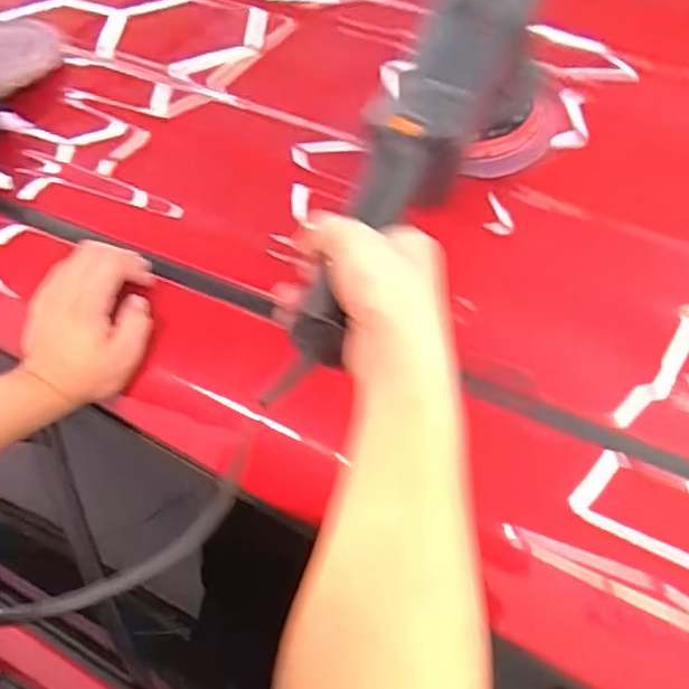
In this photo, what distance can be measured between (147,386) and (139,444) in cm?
55.4

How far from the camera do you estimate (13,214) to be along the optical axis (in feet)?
2.185

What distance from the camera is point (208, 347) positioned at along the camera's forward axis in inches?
23.15

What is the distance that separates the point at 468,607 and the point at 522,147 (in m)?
0.477

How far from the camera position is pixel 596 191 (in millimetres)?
802

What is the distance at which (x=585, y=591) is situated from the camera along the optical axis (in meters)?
0.585

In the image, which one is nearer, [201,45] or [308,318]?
[308,318]

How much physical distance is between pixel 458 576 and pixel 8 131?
656 mm

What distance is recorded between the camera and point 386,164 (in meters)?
0.474

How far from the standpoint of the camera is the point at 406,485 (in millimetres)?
332

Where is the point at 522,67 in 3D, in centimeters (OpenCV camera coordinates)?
(14.8, -23.0, 62.0)

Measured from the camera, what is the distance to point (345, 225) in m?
0.410

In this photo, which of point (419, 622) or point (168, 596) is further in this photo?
point (168, 596)

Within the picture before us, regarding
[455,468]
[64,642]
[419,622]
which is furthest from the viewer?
[64,642]

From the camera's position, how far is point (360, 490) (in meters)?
0.343

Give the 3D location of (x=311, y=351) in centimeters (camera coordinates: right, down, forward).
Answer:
(-2.1, 0.6, 43.9)

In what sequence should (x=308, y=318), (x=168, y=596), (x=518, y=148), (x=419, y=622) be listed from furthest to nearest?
(x=168, y=596), (x=518, y=148), (x=308, y=318), (x=419, y=622)

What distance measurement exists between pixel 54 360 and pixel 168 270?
125mm

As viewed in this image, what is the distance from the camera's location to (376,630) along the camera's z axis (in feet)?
0.942

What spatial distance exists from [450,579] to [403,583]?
0.020m

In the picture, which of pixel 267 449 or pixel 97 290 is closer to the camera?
pixel 97 290

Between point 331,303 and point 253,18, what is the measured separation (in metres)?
1.810

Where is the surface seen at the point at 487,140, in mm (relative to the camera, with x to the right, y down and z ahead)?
(125, -178, 648)
